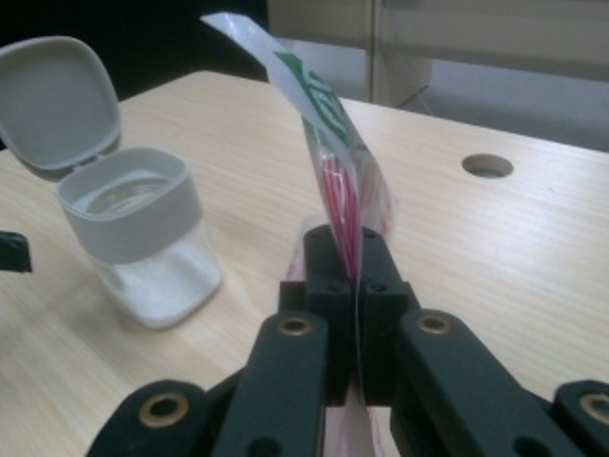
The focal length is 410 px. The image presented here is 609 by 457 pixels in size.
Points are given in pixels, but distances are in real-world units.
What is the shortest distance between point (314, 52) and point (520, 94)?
1240mm

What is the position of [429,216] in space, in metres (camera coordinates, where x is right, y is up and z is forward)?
(0.111, 0.011, 0.369)

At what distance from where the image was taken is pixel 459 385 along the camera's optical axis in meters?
0.056

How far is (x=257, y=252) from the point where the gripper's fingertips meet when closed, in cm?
24.0

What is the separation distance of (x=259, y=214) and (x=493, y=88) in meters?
2.208

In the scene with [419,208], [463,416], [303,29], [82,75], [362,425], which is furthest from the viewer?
[303,29]

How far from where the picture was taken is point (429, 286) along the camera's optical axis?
0.998 ft

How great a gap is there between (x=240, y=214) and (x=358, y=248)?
1.024 ft

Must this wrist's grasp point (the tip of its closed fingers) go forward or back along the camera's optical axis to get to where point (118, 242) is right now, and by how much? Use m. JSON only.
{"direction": "forward", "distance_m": 0.123}

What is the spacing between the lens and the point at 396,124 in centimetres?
51.7

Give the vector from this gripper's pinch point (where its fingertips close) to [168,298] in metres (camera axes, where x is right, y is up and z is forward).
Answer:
(-0.099, -0.038, 0.165)

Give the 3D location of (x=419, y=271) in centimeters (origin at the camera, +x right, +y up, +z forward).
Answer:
(8.8, -3.3, 31.7)

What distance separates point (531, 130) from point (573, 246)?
1.757 meters

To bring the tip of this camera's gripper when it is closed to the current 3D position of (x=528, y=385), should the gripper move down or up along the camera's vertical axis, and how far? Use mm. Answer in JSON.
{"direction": "down", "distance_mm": 83}

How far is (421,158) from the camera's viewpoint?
17.60 inches

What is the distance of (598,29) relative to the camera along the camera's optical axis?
129.9 cm

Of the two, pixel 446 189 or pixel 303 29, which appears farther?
pixel 303 29

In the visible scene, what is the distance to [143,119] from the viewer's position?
589 millimetres

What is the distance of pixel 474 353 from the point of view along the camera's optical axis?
63mm

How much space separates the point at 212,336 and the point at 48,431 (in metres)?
0.108

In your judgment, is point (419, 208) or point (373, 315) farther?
point (419, 208)

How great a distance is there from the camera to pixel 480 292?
29.6cm

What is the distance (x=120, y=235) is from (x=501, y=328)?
24.5cm

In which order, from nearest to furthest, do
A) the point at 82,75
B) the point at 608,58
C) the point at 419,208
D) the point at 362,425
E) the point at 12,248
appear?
the point at 362,425
the point at 12,248
the point at 82,75
the point at 419,208
the point at 608,58

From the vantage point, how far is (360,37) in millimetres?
1776

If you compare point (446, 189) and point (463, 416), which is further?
point (446, 189)

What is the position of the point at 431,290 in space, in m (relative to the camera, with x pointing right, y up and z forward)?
(0.092, -0.045, 0.302)
